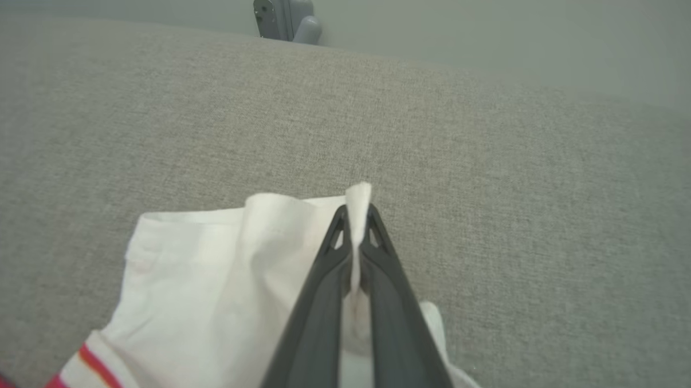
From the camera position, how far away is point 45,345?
99mm

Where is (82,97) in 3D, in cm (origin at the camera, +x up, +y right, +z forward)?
(5.8, -15.8, 16.1)

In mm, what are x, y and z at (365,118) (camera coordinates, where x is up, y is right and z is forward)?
(46, 12, 169)

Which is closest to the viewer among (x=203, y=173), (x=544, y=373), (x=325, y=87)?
(x=544, y=373)

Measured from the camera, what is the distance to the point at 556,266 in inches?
5.11

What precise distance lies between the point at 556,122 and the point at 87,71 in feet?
1.016

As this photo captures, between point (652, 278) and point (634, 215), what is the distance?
35 mm

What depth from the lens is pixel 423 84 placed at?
0.191 meters

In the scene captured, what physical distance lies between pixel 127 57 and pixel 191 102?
0.237 ft

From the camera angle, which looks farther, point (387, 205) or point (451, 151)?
point (451, 151)

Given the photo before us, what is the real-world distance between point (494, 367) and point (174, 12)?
0.678 metres

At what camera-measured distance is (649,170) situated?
16.7 cm

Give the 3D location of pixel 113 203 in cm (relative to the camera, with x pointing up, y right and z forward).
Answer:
(-0.4, -10.8, 12.8)

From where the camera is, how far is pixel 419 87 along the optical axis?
0.621 feet

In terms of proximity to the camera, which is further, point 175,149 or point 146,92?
point 146,92

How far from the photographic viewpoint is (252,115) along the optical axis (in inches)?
6.39

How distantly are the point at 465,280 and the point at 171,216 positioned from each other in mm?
134

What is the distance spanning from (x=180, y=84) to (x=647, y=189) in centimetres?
29.0

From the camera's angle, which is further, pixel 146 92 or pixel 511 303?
pixel 146 92

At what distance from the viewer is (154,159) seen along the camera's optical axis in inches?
5.56

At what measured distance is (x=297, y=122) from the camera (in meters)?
0.162

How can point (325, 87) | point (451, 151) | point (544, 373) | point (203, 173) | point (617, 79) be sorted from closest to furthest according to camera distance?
point (544, 373)
point (203, 173)
point (451, 151)
point (325, 87)
point (617, 79)

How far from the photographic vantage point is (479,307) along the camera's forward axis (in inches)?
4.66
